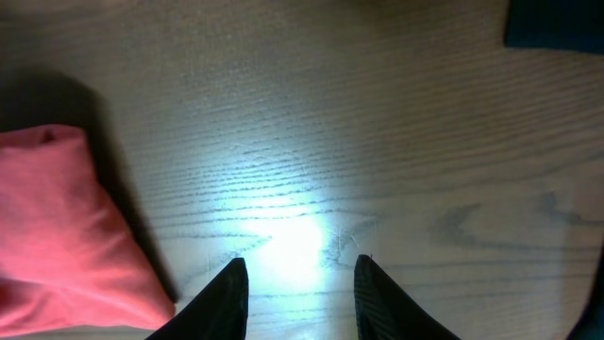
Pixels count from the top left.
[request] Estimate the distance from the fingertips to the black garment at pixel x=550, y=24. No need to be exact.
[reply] 22cm
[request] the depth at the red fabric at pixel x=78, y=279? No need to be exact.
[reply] 22cm
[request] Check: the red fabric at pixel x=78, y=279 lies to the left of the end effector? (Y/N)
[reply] Y
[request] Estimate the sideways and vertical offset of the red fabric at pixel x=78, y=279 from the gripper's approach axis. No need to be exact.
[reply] left 16cm; down 9cm
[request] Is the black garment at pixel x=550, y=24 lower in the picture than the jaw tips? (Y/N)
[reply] N
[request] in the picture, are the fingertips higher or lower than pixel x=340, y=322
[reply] higher
